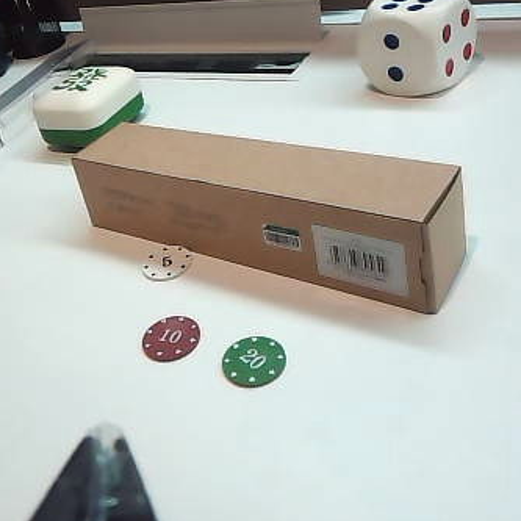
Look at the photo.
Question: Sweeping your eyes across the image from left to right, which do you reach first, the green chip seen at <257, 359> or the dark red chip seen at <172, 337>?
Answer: the dark red chip

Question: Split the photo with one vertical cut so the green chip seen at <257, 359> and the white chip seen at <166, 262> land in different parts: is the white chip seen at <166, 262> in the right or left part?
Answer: left

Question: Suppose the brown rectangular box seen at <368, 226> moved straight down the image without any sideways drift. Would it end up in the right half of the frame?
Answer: yes

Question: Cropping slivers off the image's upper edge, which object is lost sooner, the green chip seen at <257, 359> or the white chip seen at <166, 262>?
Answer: the white chip

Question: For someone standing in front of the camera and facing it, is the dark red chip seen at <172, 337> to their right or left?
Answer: right

